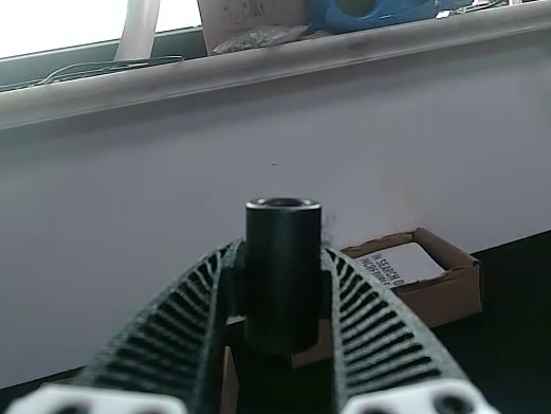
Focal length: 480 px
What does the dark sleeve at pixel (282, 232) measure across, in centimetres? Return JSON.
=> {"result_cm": 2.2}
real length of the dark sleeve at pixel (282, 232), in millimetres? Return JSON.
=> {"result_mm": 41}
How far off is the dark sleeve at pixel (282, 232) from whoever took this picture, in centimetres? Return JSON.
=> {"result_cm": 12.2}
